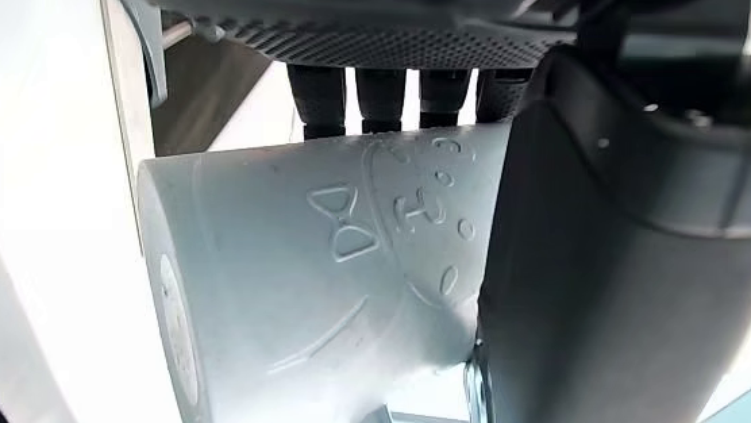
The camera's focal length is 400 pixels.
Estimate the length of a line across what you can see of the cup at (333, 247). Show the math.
True size: about 6.4 cm
Opposite edges: (321, 139), (353, 421)
Size in the image = sqrt((353 - 321)^2 + (421 - 139)^2) = 284 px
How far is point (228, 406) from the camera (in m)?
0.073
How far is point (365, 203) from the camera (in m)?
0.093
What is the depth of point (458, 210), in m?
0.099
